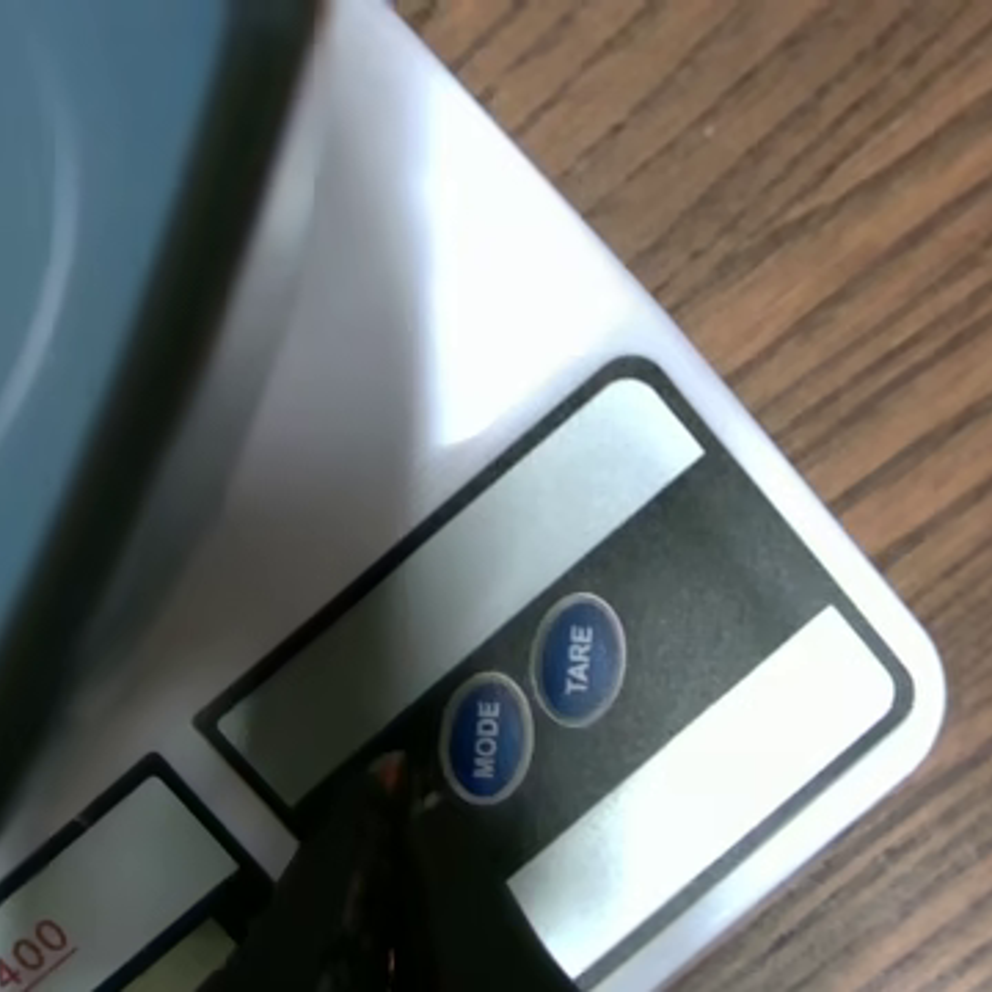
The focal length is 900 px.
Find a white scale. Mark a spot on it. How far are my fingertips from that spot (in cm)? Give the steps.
Where the fingertips would meet: at (396, 815), depth ≈ 9.5 cm
White scale: at (527, 580), depth ≈ 10.5 cm
Forward = object depth − fingertip depth = 10.5 − 9.5 = 1.0 cm
Right of the fingertips ≈ 1.5 cm
Down from the fingertips ≈ -2.4 cm
Distance = √(forward² + right² + down²) = √(1.0² + 1.5² + (-2.4)²) = 3.0 cm
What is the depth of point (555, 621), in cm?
10.5
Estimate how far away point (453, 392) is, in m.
0.104
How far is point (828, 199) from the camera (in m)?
0.124
